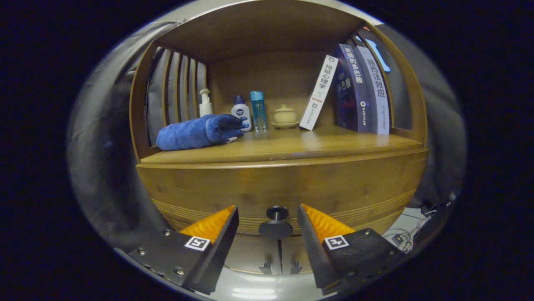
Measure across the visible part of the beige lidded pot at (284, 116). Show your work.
True size ≈ 6.9 cm
Edge pixels: (272, 116), (296, 116)
Size in pixels = 296 - 272 = 24 px
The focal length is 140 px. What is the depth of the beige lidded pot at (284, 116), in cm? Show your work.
Distance = focal length · true size / size in pixels = 140 · 6.9 / 24 = 40.2 cm
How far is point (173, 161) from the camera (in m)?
0.173
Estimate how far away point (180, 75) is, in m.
0.269
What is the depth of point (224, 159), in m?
0.156
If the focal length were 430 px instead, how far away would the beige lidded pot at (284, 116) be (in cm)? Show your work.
Distance = focal length · true size / size in pixels = 430 · 6.9 / 24 = 123.6 cm
